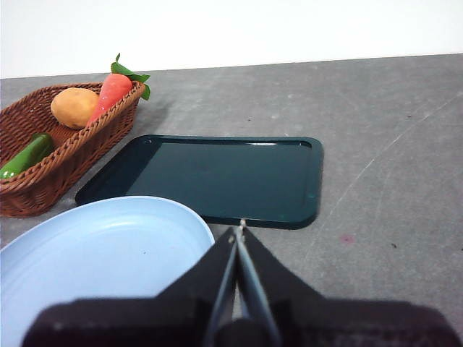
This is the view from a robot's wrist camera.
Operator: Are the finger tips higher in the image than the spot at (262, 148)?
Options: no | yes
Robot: no
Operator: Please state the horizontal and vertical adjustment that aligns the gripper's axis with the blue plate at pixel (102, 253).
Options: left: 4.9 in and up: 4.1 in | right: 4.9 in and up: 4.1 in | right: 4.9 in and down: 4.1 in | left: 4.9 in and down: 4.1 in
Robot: left: 4.9 in and down: 4.1 in
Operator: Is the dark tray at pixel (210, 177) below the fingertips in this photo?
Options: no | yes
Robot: no
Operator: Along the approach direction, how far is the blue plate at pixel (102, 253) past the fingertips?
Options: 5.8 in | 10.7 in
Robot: 5.8 in
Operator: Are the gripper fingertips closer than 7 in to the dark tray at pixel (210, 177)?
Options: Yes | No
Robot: No
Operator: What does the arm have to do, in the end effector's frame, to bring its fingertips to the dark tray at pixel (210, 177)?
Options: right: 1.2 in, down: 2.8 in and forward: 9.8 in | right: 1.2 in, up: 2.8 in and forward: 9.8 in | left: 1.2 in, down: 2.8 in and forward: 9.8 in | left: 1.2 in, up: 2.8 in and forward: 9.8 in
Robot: left: 1.2 in, down: 2.8 in and forward: 9.8 in
